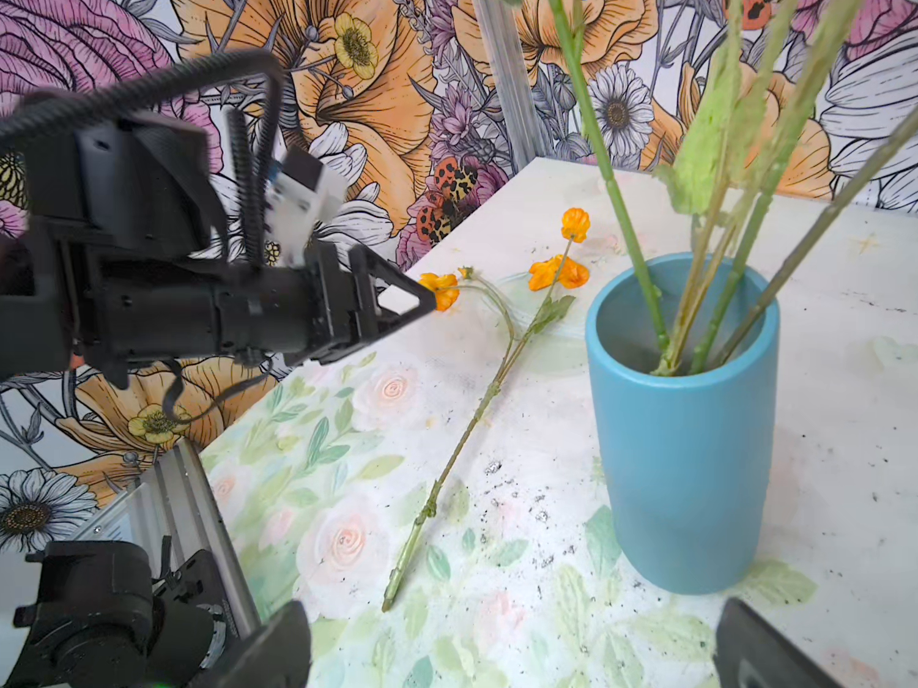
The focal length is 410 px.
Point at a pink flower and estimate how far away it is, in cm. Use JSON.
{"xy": [342, 556], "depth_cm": 40.2}
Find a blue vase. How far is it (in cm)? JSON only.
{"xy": [684, 431], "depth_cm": 15.8}
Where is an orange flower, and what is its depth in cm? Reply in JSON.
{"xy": [444, 281], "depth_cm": 57.9}
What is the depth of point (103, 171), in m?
0.19
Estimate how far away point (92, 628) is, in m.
0.27
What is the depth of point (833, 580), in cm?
27.4
